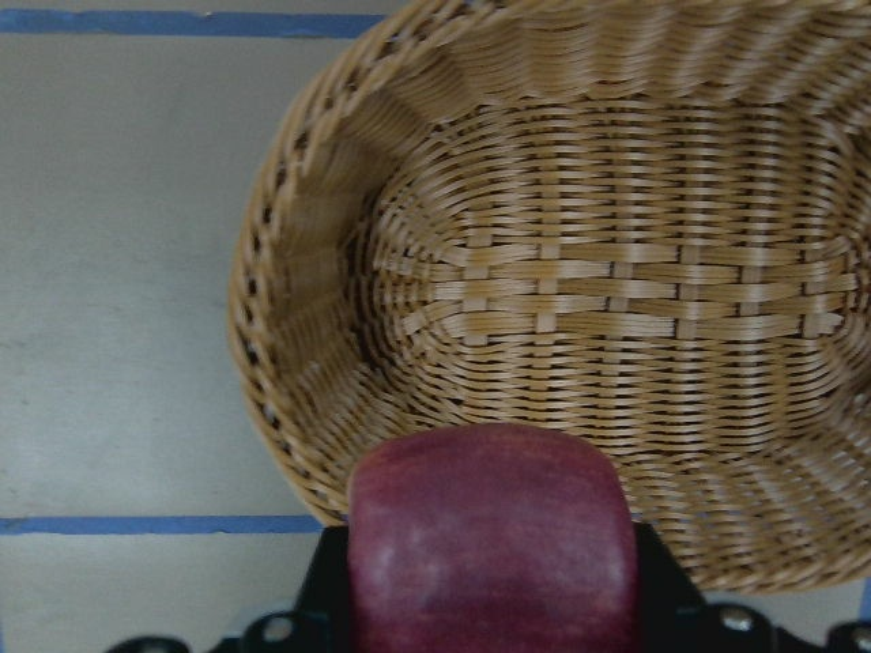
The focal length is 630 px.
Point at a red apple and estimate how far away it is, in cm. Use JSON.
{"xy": [494, 538], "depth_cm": 12.2}
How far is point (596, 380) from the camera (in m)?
0.299
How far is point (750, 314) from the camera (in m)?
0.304
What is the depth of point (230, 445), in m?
0.313
